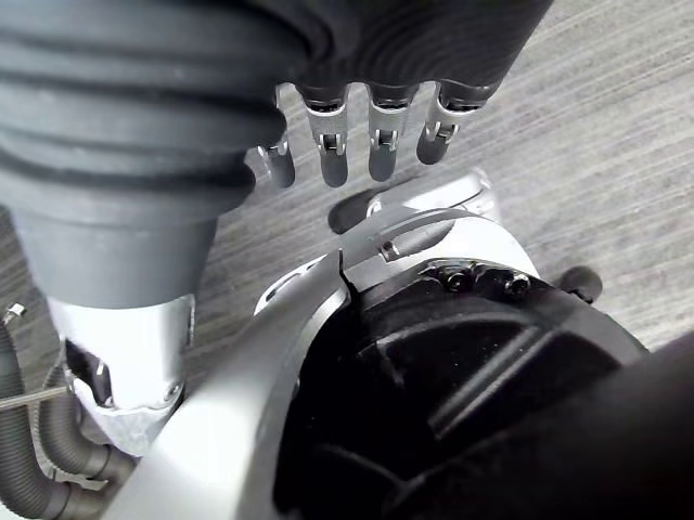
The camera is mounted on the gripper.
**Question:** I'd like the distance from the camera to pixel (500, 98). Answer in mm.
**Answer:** About 523 millimeters

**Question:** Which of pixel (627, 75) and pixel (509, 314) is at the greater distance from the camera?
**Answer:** Pixel (627, 75)

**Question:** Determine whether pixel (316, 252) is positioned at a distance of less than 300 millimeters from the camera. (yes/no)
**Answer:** No

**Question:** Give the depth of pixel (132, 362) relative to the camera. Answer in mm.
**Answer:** About 60 millimeters

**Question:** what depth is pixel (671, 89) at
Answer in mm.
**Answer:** About 477 millimeters

